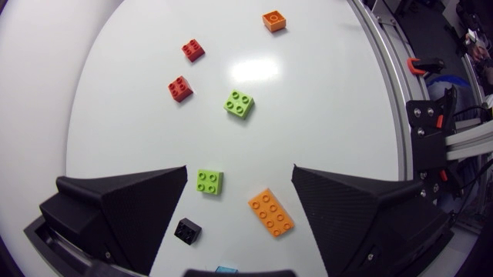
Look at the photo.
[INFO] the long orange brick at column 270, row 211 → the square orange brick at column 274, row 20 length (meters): 0.30
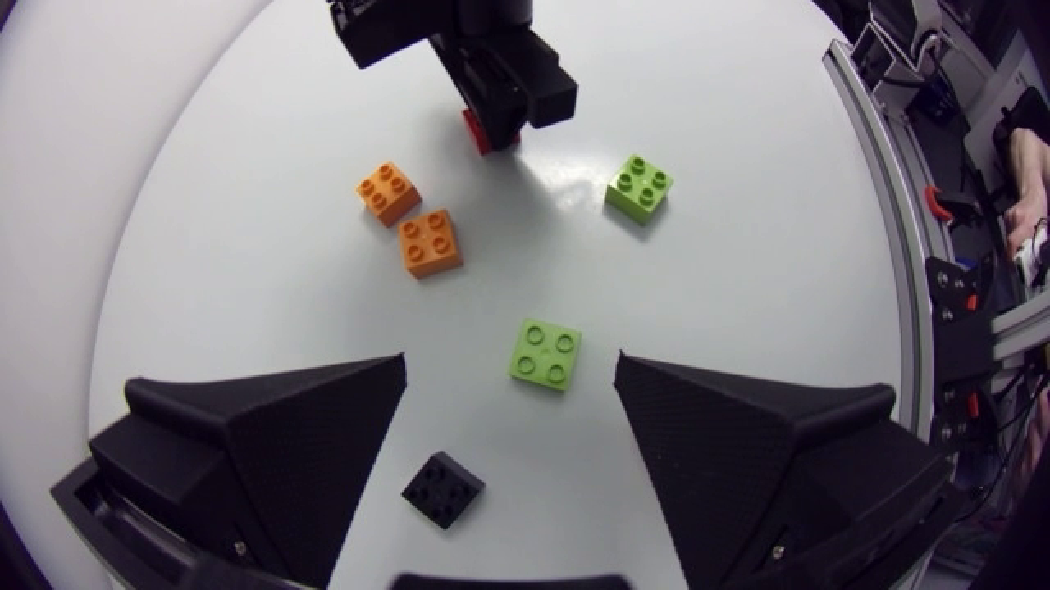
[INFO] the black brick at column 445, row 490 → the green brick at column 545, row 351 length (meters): 0.09
